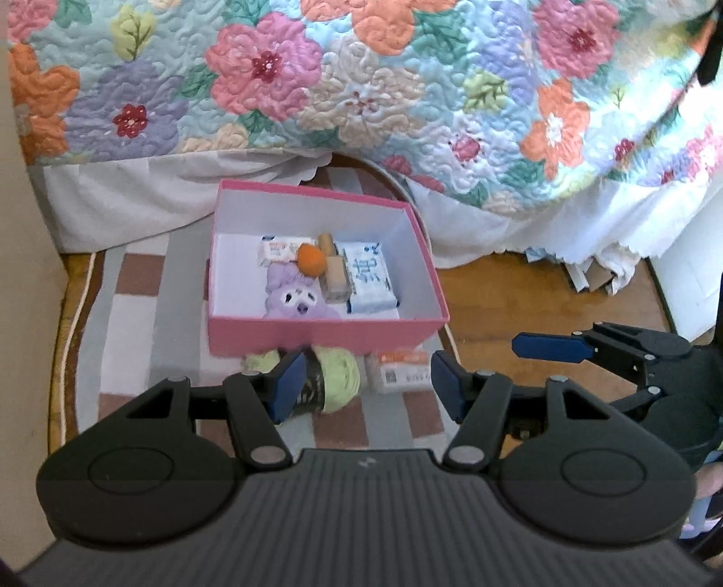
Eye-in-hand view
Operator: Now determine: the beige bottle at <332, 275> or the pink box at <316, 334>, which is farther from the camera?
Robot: beige bottle
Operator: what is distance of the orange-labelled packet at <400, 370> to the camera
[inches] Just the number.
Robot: 17.0
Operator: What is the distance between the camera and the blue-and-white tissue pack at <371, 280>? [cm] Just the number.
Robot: 51.4
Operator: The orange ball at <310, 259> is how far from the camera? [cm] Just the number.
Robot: 45.4
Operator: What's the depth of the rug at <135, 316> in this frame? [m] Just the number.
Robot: 0.355
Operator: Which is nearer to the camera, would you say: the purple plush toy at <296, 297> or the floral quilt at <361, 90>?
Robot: floral quilt
